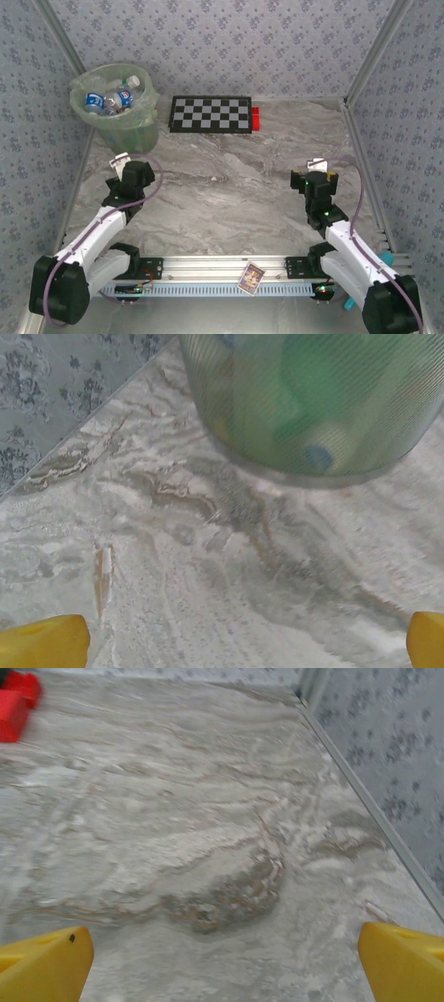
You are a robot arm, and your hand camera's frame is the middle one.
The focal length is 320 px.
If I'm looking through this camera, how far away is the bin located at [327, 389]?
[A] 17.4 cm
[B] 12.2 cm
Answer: [A]
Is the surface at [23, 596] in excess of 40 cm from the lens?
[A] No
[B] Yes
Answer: [A]
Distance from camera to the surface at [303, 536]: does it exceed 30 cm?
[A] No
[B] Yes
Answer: [A]
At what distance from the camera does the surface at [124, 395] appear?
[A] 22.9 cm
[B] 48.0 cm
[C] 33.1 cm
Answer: [C]
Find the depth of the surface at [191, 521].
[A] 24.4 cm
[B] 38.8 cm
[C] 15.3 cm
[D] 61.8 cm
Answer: [A]
